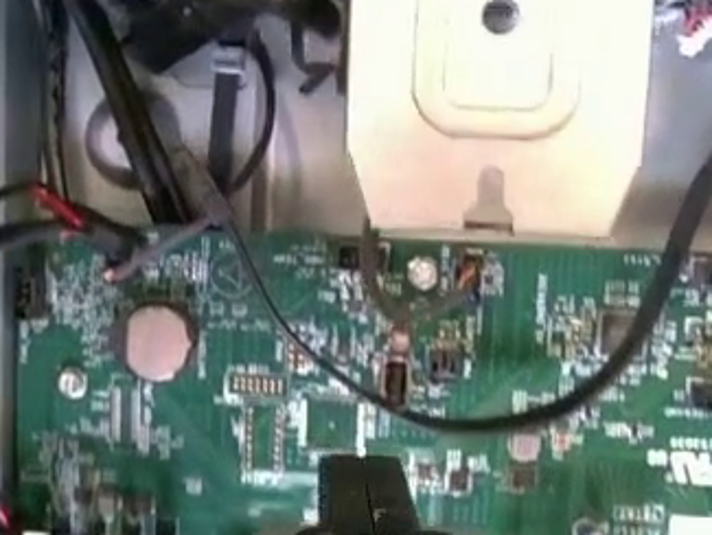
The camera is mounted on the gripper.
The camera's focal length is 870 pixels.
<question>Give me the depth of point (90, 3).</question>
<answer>226 mm</answer>
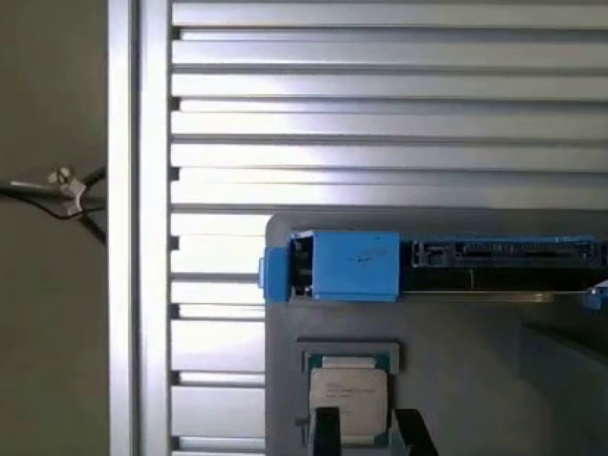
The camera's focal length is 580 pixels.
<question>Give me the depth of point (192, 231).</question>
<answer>333 mm</answer>
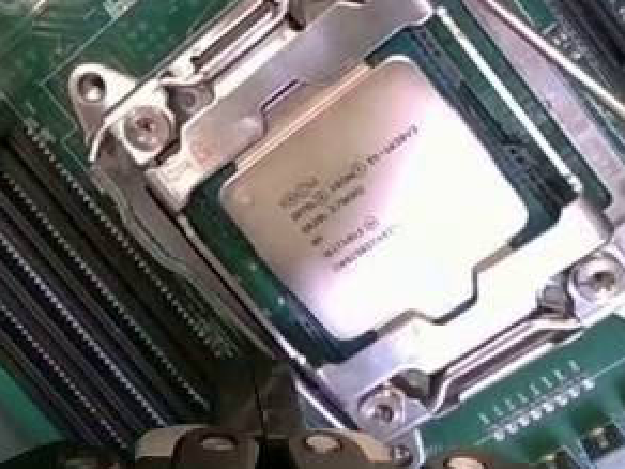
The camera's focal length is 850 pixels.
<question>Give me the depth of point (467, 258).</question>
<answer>155 mm</answer>
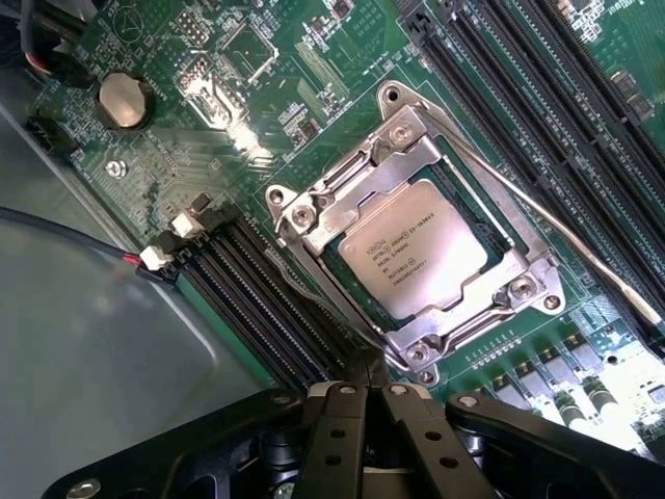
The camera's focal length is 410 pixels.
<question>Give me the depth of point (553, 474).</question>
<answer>82 mm</answer>
